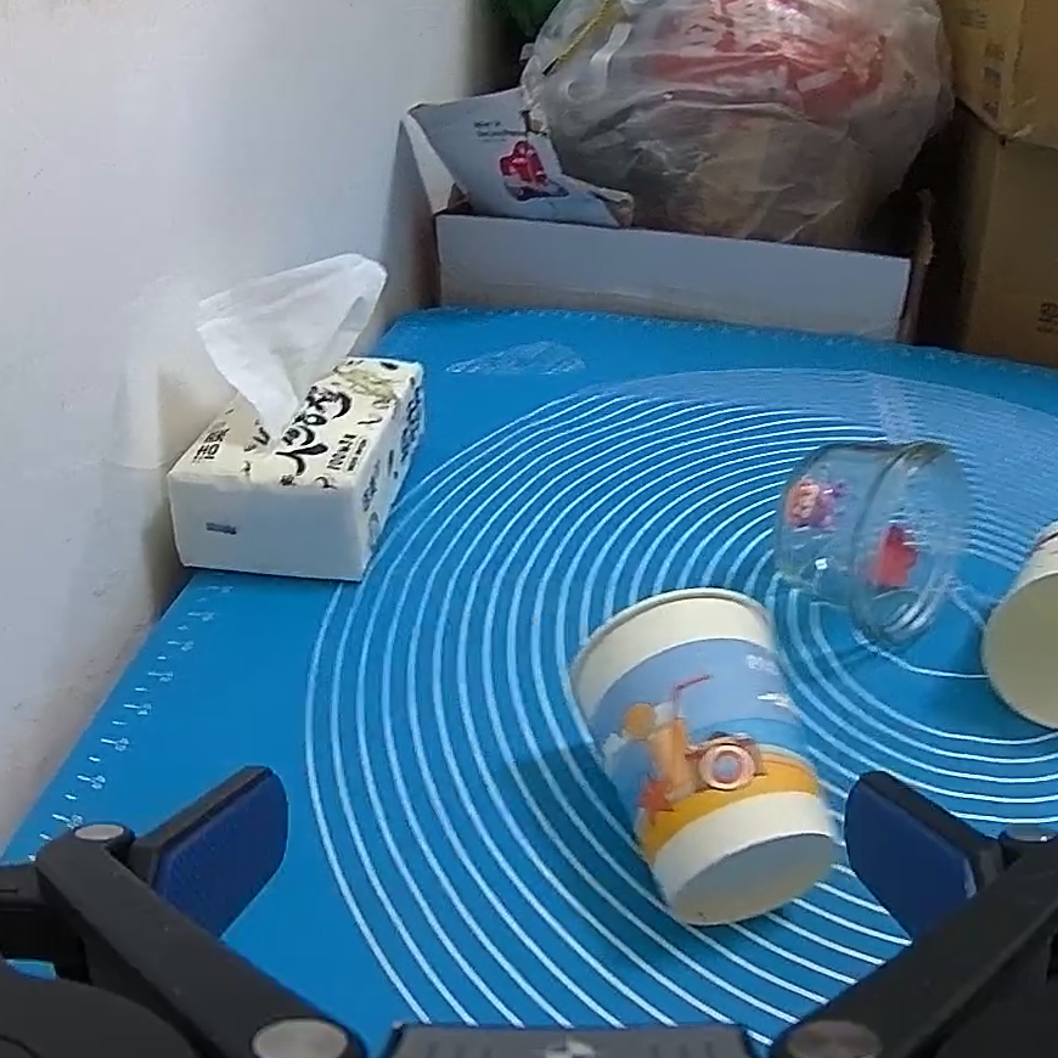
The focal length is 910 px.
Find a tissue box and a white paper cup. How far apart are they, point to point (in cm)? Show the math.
Tissue box: at (294, 507), depth: about 37.3 cm
White paper cup: at (679, 688), depth: about 26.0 cm
Offset across the image: about 16.1 cm
Depth offset = 37.3 - 26.0 = 11.3 cm
Straight-line distance = sqrt(offset across the image^2 + depth offset^2) = sqrt(16.1^2 + 11.3^2) = 19.7 cm
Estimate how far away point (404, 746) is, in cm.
32.0
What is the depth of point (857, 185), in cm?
65.9
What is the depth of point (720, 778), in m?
0.24
